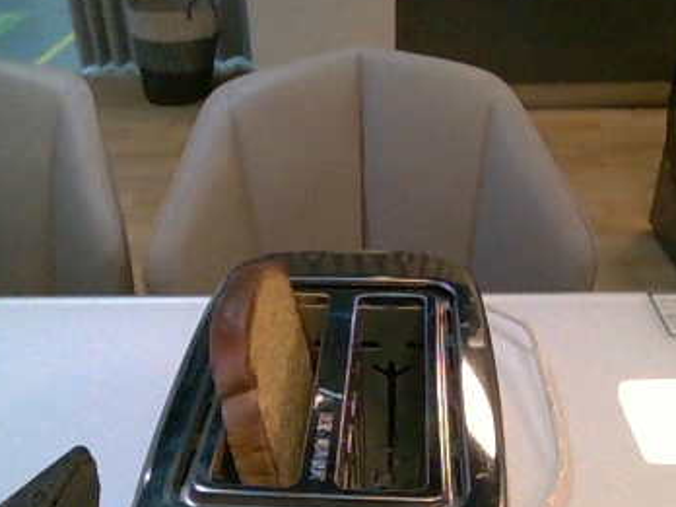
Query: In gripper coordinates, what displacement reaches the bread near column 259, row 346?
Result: left 5.1 centimeters, down 12.3 centimeters and forward 22.0 centimeters
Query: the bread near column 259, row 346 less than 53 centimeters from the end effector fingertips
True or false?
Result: true
